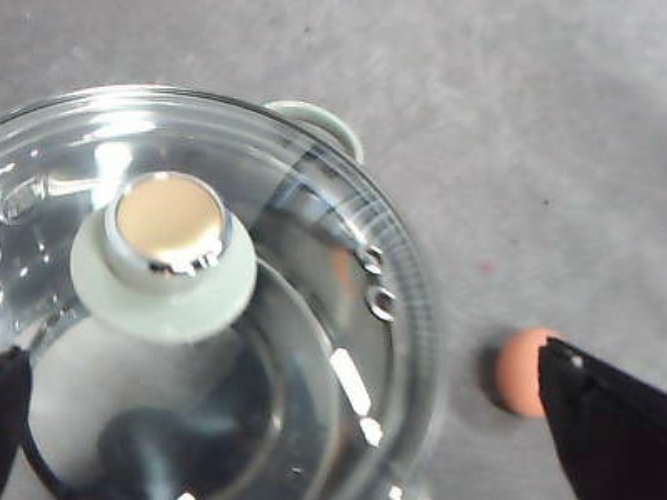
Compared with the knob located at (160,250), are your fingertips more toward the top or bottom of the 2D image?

bottom

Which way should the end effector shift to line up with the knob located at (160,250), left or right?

left

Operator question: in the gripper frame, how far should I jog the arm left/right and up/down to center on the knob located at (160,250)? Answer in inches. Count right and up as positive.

-1.7, -1.3

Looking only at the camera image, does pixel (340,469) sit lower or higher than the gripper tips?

lower

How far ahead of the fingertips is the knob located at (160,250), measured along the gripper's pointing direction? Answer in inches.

5.2

